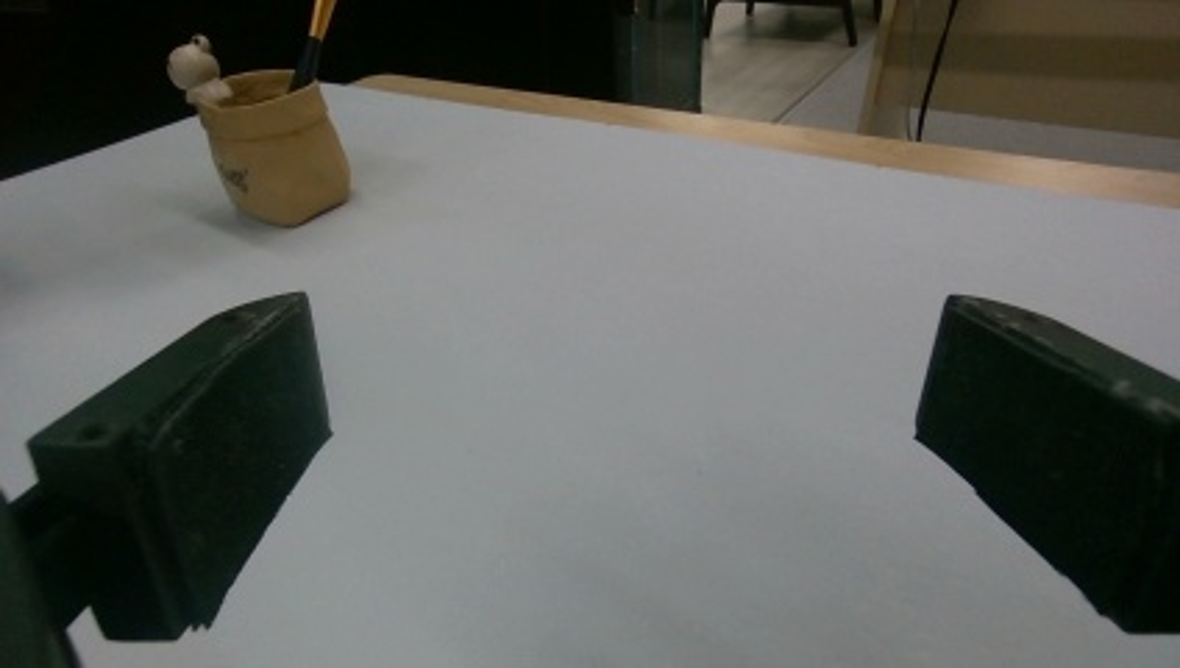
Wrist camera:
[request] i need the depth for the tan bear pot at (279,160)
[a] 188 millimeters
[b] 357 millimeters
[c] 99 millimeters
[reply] [b]
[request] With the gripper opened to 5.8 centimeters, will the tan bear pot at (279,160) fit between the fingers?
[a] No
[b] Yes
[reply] [a]
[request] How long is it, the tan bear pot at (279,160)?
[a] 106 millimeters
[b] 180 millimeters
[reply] [a]
